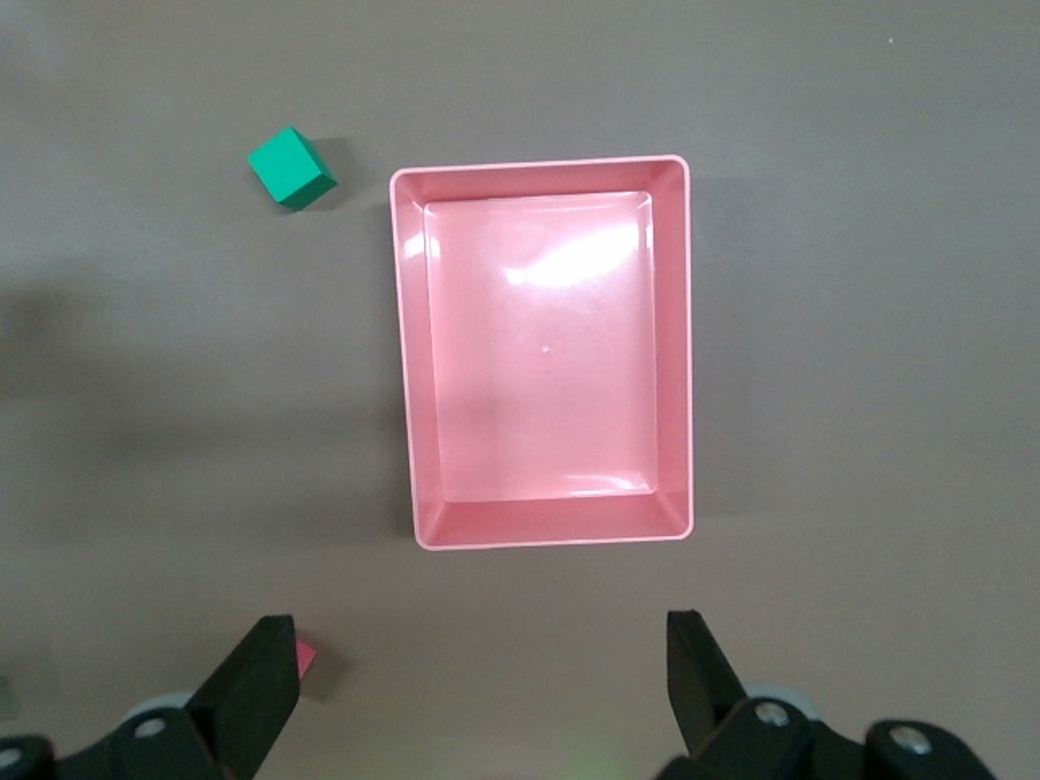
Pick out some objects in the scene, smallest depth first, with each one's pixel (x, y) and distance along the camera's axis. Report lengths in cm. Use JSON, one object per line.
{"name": "green cube", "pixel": [288, 164], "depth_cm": 55.2}
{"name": "pink plastic tray", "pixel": [546, 348], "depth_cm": 62.0}

